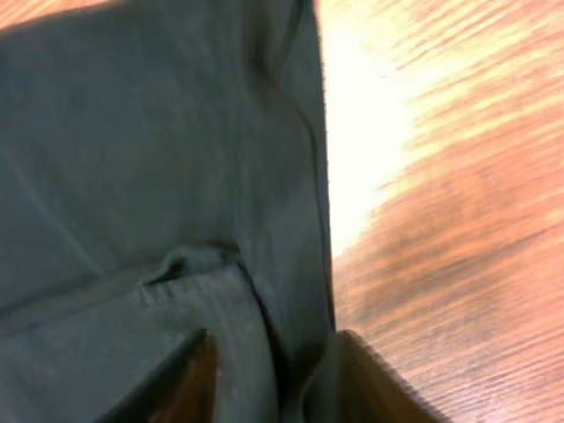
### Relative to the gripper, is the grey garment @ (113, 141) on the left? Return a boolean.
true

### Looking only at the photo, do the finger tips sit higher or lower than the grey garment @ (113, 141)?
lower

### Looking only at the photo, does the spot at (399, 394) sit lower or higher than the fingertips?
lower

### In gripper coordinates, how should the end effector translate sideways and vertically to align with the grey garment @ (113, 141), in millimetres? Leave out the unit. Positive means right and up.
(-76, 26)

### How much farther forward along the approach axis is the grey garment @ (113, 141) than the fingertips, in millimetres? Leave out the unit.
105

